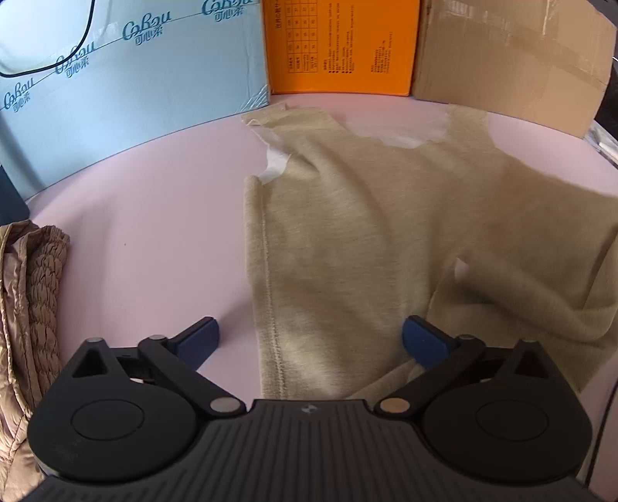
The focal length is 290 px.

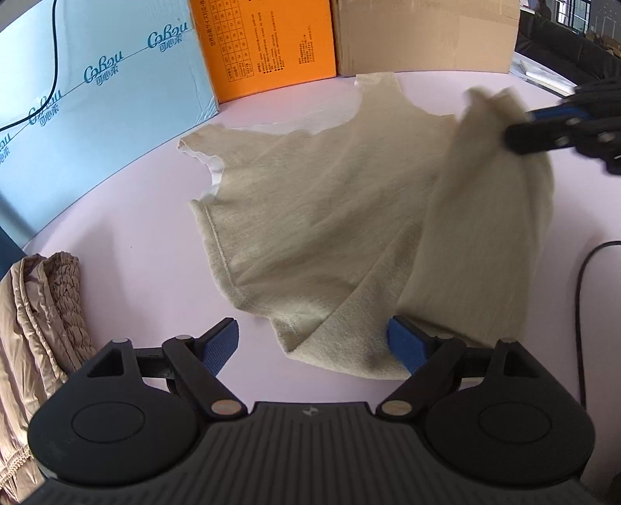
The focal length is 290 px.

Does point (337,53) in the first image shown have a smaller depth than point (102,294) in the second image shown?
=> no
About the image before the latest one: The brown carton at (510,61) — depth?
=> 28.0 cm
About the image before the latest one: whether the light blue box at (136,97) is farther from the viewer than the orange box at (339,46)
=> no
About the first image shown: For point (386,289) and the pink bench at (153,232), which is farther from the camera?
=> the pink bench at (153,232)
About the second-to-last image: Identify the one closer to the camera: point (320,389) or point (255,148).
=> point (320,389)
